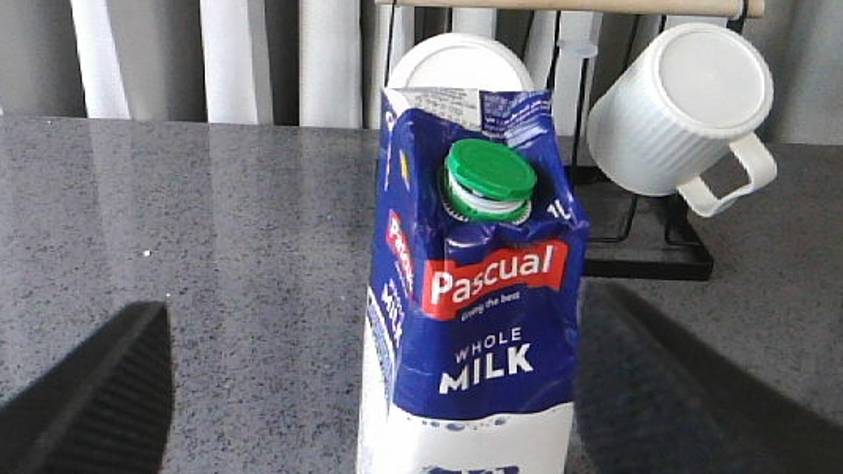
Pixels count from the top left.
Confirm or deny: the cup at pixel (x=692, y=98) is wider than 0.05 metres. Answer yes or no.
Yes

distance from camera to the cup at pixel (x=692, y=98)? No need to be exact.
Approximately 0.44 metres

